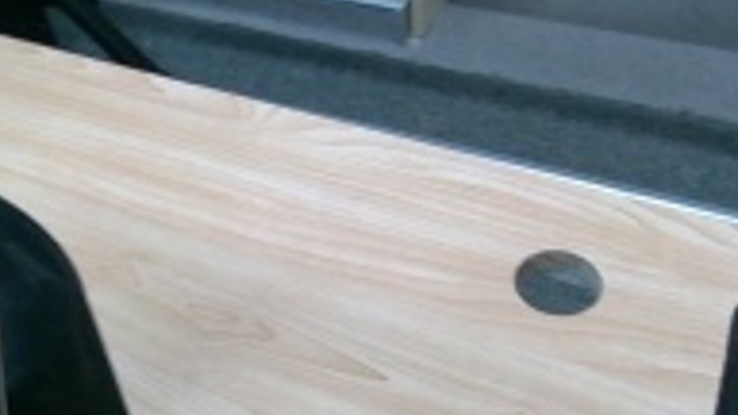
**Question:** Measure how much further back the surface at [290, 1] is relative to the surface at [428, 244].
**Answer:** 124 centimeters

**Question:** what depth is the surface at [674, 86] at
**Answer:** 158 centimeters

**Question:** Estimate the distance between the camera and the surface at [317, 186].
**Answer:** 58 centimeters

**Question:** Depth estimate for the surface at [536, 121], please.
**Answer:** 154 centimeters

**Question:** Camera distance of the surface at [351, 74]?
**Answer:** 167 centimeters

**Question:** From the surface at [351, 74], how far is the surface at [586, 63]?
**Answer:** 44 centimeters

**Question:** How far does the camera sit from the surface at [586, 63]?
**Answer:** 164 centimeters

